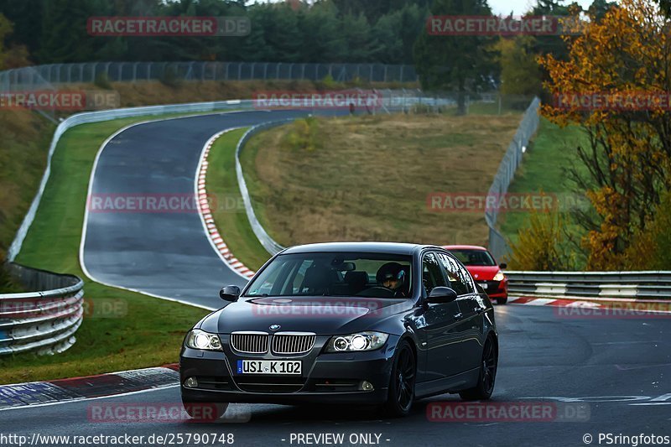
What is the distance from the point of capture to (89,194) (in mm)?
54125

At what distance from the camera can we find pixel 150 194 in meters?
55.3

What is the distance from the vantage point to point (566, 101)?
38.2 metres

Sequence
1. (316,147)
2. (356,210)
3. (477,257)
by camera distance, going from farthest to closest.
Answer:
1. (316,147)
2. (356,210)
3. (477,257)

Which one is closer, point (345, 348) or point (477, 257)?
point (345, 348)

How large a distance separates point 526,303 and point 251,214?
20.7m

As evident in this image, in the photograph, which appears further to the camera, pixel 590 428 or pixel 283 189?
pixel 283 189

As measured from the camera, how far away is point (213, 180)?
5941 cm

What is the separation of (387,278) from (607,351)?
26.0 ft

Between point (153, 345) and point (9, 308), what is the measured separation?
3.86m

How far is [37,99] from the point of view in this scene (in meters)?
71.6

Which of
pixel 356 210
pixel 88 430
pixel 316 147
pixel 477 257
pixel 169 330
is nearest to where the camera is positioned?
pixel 88 430

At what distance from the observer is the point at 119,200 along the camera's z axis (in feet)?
178

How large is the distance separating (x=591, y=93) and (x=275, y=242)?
14559mm

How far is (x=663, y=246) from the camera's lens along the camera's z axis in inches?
1294

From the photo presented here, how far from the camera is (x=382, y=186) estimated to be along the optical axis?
6612 centimetres

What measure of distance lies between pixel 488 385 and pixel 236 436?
400cm

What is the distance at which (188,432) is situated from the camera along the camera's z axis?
31.8 feet

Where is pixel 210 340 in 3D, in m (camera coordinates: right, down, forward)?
(-1.01, 0.95, 10.20)

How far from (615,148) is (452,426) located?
95.7 feet

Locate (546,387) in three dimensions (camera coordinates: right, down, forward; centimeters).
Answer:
(229, 178, 1368)

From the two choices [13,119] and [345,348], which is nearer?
[345,348]

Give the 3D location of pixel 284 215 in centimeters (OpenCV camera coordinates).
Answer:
(-224, -37, 5553)
